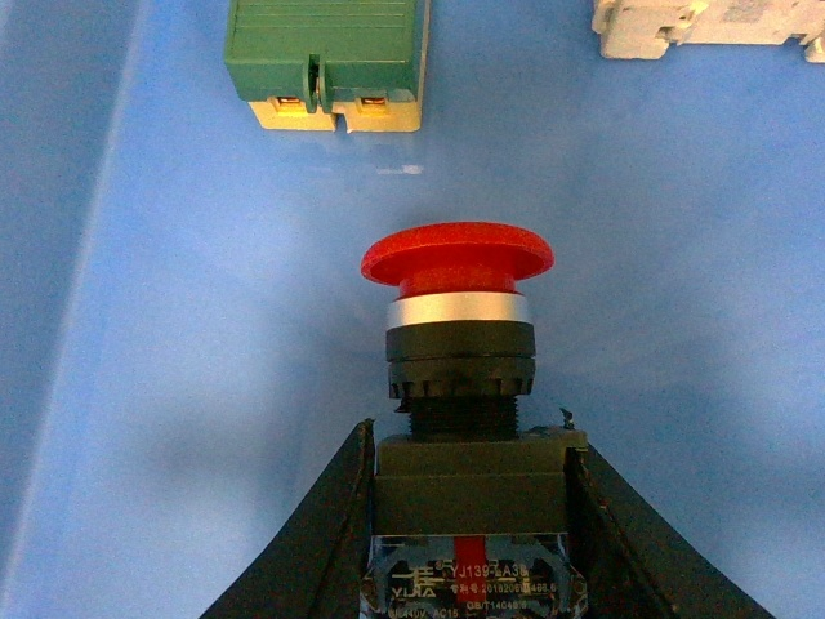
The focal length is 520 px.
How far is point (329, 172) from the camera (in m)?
0.13
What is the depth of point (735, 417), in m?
0.11
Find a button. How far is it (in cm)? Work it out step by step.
Position in the image: (458, 262)
Endpoints: (361, 263), (552, 253)
Size in pixels = sqrt((552 - 361)^2 + (263 - 253)^2) = 191 px
Actual size ≈ 3.4 cm
Depth = focal length * actual size / size in pixels = 520 * 3.4 / 191 = 9.3 cm
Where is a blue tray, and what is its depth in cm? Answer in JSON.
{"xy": [130, 323], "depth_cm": 12.7}
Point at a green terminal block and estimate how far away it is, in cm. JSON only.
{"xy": [325, 65], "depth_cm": 10.6}
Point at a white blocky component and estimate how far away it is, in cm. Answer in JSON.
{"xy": [703, 26], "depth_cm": 12.2}
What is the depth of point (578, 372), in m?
0.12
